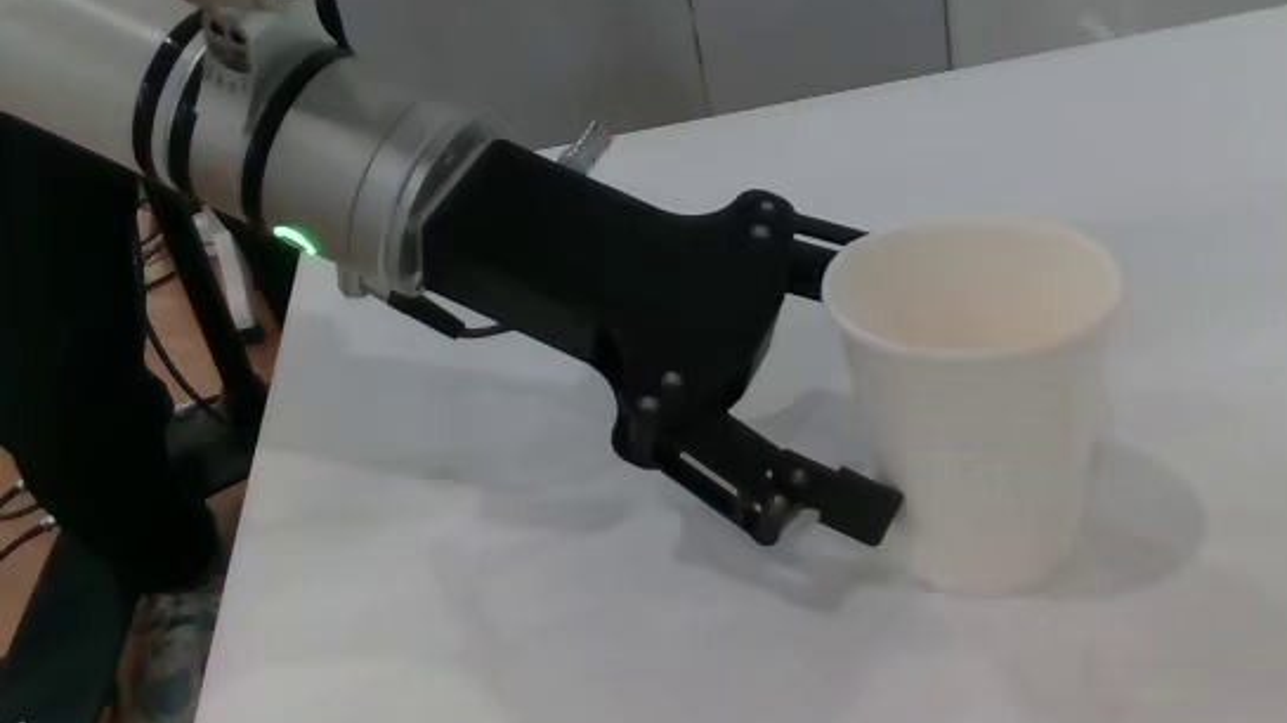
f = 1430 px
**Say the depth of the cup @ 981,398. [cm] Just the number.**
34.4

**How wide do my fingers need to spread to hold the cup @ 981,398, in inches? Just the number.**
2.4

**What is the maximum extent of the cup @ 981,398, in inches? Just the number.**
3.9

